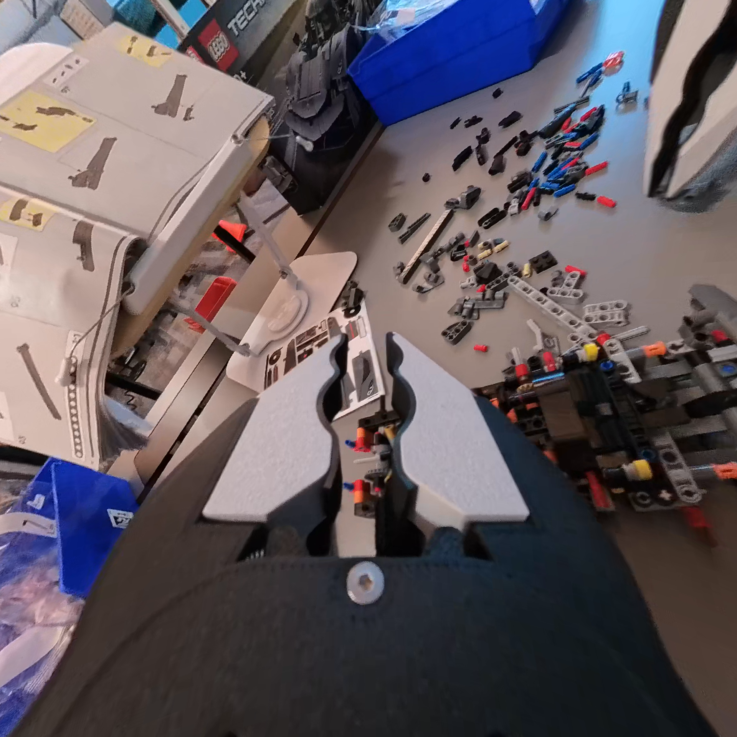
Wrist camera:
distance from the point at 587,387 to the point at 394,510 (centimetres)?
13.7 centimetres
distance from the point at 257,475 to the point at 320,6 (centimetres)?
72.6 centimetres
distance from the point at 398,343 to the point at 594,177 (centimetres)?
28.2 centimetres
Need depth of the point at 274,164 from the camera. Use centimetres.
51.5 centimetres
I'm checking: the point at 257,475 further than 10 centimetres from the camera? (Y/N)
N
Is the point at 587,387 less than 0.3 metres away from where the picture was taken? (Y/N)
Y
